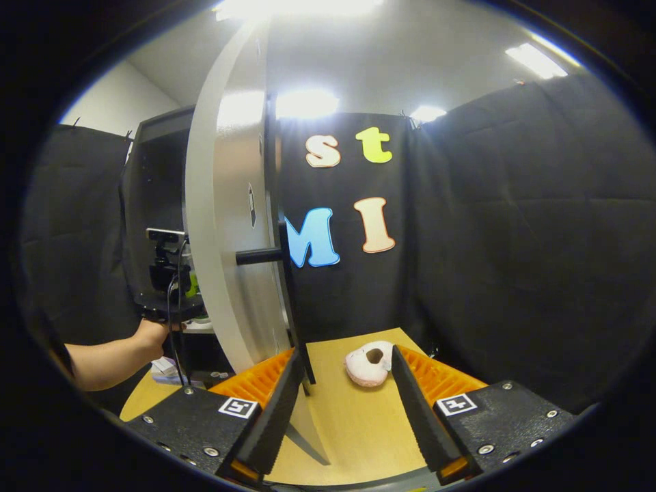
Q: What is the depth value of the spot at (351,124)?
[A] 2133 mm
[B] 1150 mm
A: B
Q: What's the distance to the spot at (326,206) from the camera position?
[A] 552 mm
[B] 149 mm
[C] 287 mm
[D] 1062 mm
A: D
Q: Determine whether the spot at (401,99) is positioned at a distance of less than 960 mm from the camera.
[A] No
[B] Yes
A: A
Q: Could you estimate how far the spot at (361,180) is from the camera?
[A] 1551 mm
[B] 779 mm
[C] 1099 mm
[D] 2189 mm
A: C
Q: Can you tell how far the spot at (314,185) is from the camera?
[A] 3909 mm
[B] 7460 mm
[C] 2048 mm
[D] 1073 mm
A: D
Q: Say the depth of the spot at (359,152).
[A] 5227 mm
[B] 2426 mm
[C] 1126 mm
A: C
